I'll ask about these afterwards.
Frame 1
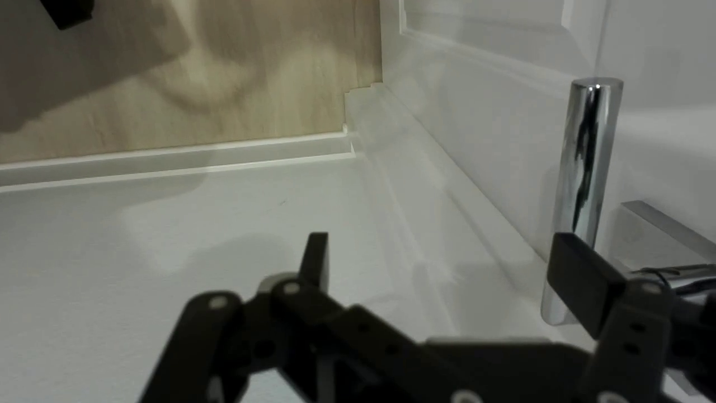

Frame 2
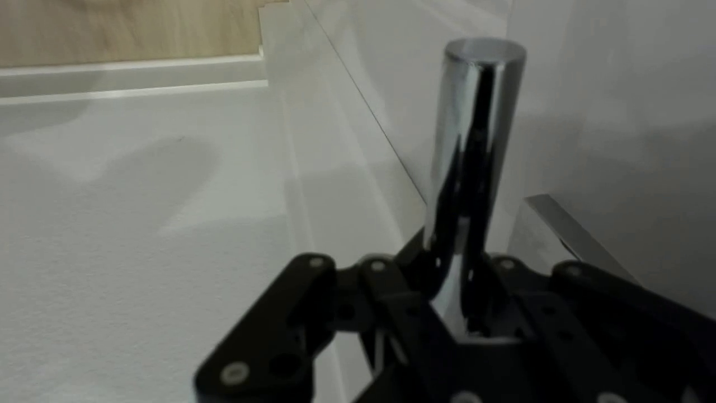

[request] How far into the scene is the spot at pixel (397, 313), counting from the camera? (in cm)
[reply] 9.7 centimeters, roughly.
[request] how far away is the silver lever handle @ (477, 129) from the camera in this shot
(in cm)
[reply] Depth: 10.3 centimeters.
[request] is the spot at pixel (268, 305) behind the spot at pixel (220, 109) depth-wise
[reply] nope
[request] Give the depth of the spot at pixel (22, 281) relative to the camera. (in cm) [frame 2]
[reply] Approximately 43.5 centimeters.
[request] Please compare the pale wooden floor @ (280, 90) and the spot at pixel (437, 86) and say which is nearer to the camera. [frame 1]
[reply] The spot at pixel (437, 86) is closer.
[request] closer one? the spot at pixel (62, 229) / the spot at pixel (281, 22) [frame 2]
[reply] The spot at pixel (62, 229) is closer.
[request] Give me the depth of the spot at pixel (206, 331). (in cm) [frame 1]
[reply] 9.6 centimeters from the camera.
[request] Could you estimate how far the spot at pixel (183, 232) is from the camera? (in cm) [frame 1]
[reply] Maybe 73.4 centimeters.
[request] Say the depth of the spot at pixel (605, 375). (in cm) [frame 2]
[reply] It's about 7.5 centimeters away.
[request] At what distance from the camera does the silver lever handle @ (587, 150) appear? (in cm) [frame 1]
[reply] That's 15.7 centimeters.
